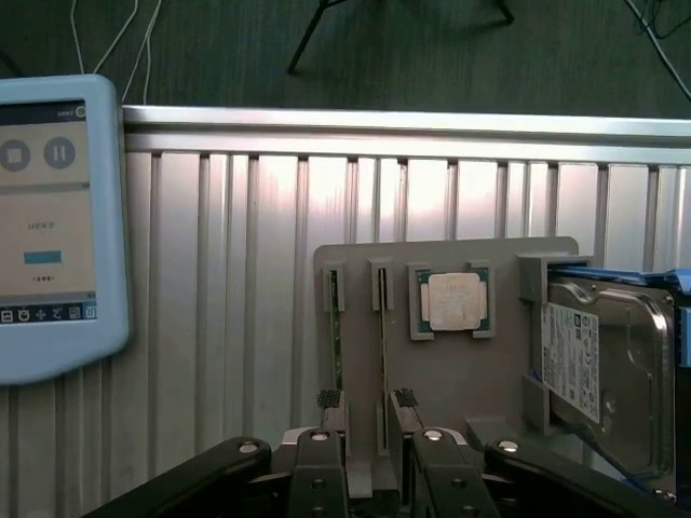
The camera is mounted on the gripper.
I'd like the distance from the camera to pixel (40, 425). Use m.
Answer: 0.353
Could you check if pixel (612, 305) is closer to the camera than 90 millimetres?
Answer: no
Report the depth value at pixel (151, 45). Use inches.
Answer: 45.6
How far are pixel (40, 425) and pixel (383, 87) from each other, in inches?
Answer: 41.4
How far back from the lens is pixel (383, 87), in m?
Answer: 1.132
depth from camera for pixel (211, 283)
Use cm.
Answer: 34.6
